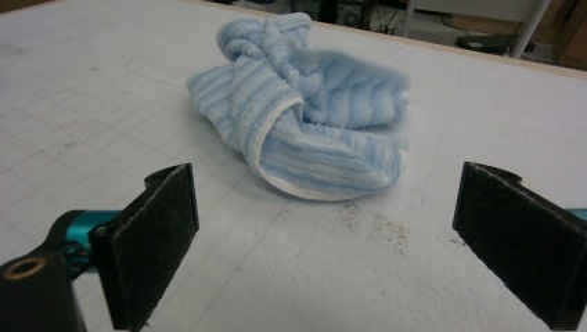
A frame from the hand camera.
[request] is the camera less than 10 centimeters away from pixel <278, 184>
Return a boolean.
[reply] False
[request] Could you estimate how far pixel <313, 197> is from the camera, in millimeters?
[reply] That's 194 millimeters.
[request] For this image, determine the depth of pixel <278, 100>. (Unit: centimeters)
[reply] Looks like 19.4 centimeters.
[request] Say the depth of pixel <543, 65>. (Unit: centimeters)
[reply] Estimated at 33.9 centimeters.
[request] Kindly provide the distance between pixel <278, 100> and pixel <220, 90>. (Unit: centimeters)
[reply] My estimate is 6.4 centimeters.
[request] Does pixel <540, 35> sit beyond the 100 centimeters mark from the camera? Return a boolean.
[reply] True
